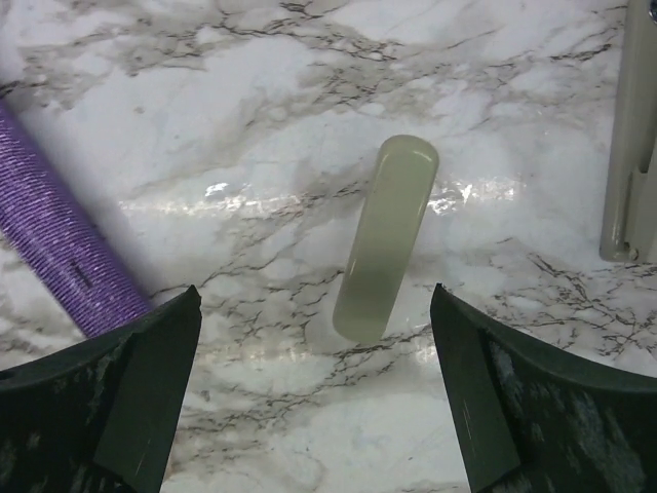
- The spot at (252, 385) — depth (inches)?
- 9.9 inches.
- The spot at (97, 142) — depth (inches)?
- 9.6 inches.
- As seen in the photo, which lies farther from the camera: the spot at (448, 320) or the spot at (498, 98)?
- The spot at (498, 98).
- Distance of the spot at (216, 175) from the lens (inches)?
- 9.4 inches.
- How far do you reckon the spot at (443, 220) is from the spot at (73, 232) (inches)?
- 8.2 inches.
